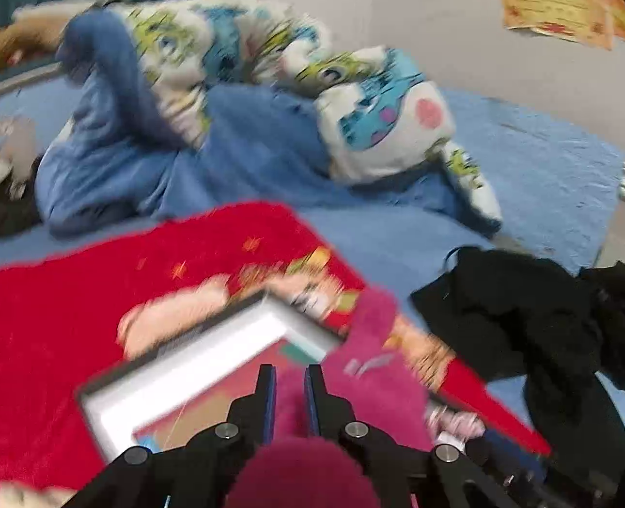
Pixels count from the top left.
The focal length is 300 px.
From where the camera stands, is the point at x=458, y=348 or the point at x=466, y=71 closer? point at x=458, y=348
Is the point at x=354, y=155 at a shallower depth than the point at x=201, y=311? nope
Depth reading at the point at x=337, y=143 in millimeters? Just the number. 669
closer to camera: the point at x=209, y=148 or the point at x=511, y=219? point at x=209, y=148
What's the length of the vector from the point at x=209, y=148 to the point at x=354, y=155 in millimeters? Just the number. 329
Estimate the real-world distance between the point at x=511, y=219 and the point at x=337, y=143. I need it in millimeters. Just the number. 525
